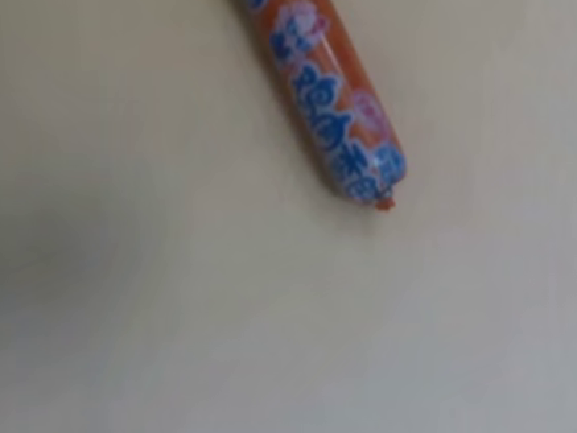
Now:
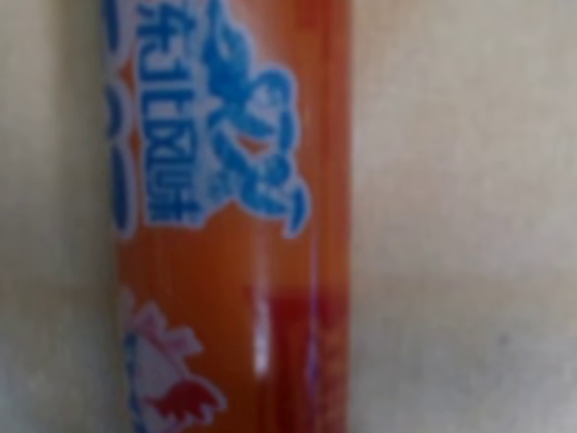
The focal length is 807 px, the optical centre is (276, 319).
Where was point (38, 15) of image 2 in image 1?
out of view
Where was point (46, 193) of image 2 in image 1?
[180, 17]
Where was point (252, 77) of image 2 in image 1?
out of view
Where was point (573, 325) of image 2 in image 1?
[378, 72]
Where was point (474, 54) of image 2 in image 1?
out of view
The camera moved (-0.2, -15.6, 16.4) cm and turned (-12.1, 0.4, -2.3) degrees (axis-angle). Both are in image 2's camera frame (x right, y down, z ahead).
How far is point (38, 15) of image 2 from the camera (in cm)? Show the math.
Match in image 1: out of view, so can't triangulate
Depth by eye ≈ 10.1 cm
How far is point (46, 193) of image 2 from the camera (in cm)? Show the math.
Match in image 1: (180, 17)
Lens distortion: small
Without the rotation = (180, 17) rotated by (12.1, -0.4, 2.3) degrees = (180, -202)
Shift in y = -202 - 193 = -395 px
Pixels from centre = -202 - 319 = -521 px
Depth = (focal length × move down - pixels from centre × move ahead) / shift = (807 × (-15.6) - (-521) × 16.4) / (-395) = (-12589.2 - (-8544.4)) / (-395) = -4044.8 / (-395) = 10.2 cm
